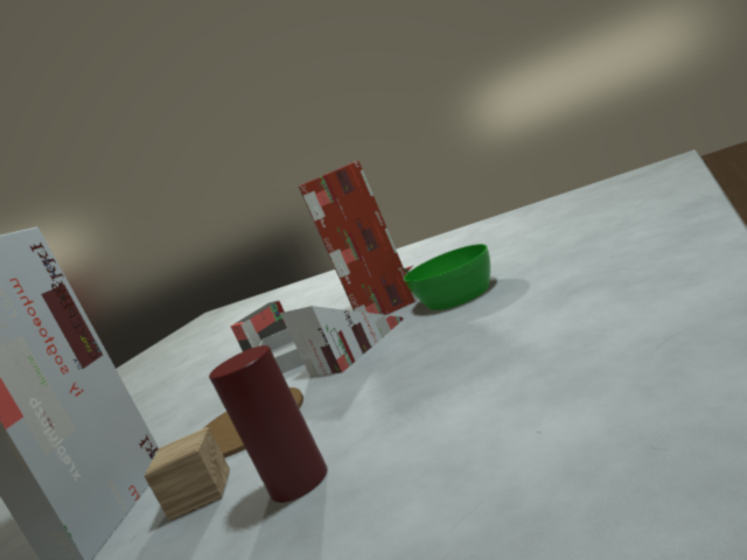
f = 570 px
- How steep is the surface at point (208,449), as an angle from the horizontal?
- 90 deg
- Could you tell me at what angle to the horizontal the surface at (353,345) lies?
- 90 deg
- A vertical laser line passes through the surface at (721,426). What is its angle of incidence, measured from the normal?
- 0 deg
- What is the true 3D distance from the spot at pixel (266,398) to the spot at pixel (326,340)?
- 182 mm
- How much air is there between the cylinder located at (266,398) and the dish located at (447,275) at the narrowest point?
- 226 mm
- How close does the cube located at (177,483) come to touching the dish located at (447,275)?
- 240 mm
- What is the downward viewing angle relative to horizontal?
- 11 deg
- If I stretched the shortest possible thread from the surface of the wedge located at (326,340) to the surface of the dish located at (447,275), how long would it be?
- 23 mm
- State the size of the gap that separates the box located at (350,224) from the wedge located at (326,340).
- 9 mm
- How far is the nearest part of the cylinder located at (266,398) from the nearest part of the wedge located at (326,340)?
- 145 mm
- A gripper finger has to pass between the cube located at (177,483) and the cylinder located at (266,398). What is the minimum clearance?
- 40 mm
